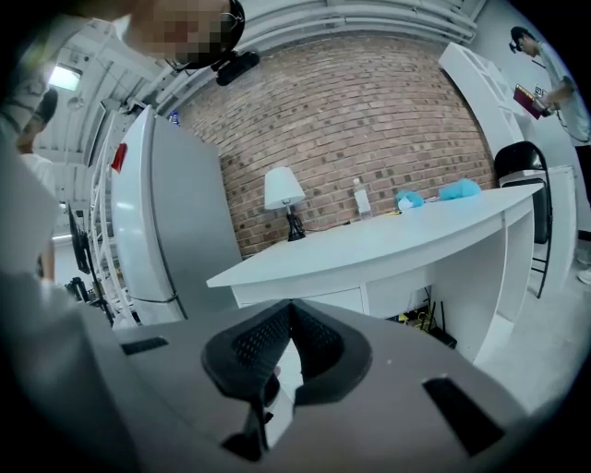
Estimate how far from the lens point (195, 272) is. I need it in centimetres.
50.6 cm
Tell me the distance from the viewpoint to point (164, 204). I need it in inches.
16.7 in
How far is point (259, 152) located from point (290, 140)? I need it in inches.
8.3 in
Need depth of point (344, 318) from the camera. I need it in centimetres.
7.4 cm
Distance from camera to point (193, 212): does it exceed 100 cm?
no
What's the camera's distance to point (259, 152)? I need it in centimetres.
82.5 cm
